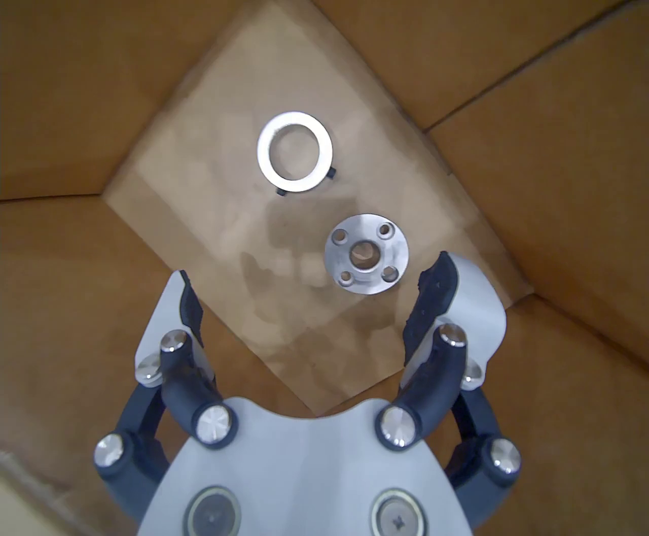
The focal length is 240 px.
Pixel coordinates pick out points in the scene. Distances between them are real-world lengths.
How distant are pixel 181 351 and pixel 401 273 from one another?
0.134m

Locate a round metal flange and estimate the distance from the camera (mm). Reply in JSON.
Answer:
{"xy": [365, 252], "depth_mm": 172}

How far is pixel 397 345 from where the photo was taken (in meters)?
0.203

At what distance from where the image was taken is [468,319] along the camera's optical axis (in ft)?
0.271

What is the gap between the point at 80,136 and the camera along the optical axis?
0.469 ft

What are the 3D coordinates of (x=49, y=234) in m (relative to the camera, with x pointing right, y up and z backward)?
(-0.174, 0.016, -0.146)

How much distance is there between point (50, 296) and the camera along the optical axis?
4.97 inches

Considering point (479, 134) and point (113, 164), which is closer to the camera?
point (479, 134)

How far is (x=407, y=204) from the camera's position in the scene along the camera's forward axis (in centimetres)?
17.4

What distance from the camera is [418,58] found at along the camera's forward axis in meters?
0.106

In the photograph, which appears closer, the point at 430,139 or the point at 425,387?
the point at 425,387

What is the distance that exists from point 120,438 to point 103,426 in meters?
0.076

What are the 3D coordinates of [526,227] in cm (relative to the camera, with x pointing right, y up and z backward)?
(11.7, 1.7, -12.8)

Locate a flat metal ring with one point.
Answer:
(295,151)

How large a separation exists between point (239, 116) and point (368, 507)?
8.22 inches

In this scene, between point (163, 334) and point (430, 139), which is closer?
point (163, 334)

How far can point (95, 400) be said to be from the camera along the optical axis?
114mm

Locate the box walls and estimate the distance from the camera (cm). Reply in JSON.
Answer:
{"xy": [558, 177], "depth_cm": 8.4}

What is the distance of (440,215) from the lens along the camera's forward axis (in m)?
0.172

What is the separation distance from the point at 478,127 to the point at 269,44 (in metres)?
0.146
